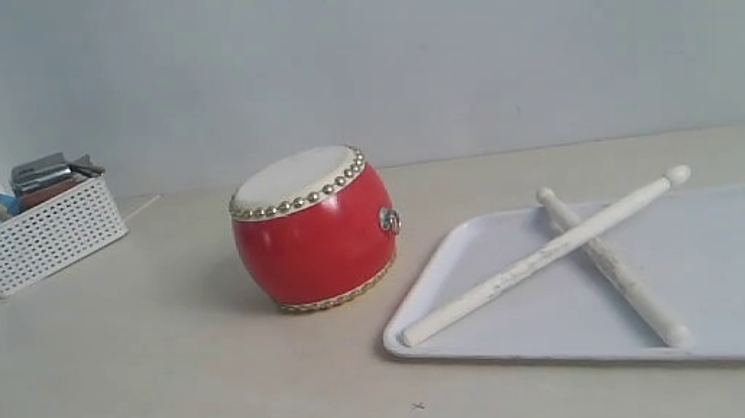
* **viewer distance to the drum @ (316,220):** 22.3 inches.
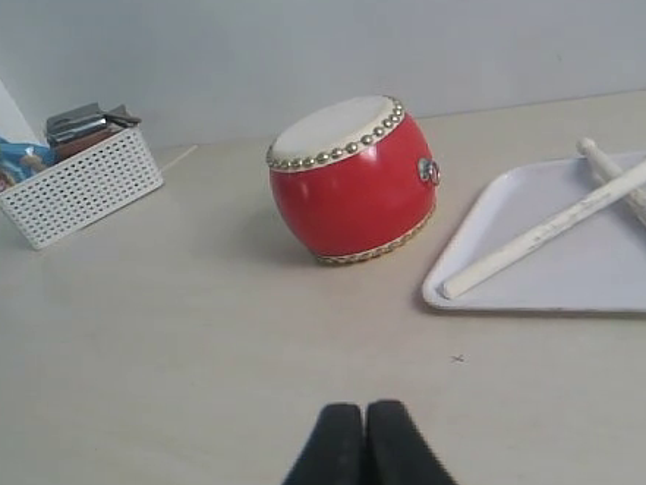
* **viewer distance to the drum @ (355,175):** 22.3 inches.
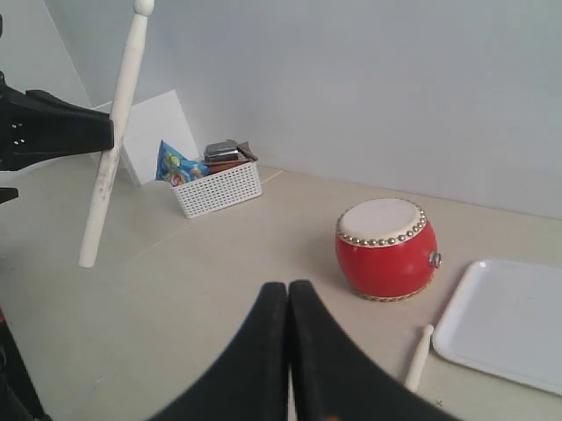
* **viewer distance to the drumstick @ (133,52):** 13.6 inches.
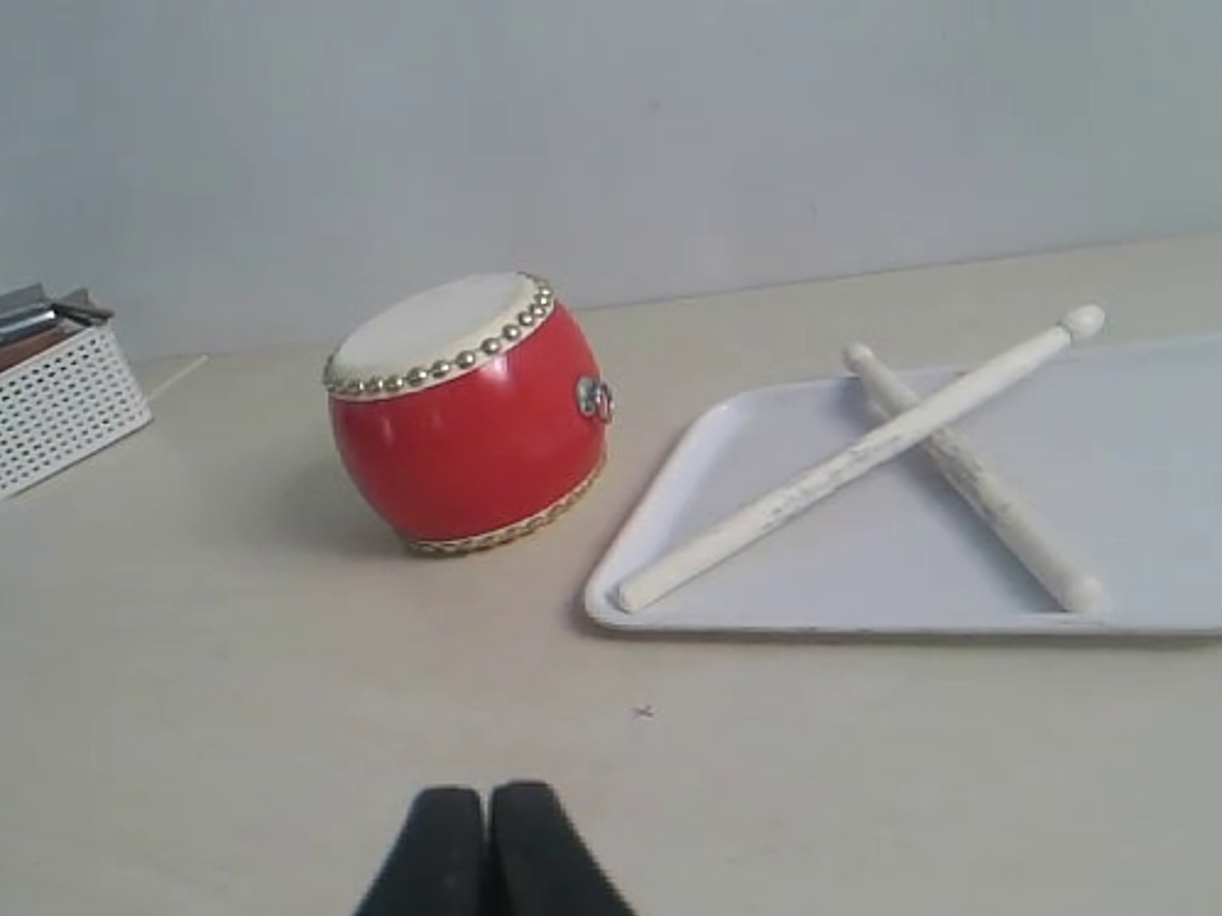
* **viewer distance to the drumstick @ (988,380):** 20.0 inches.
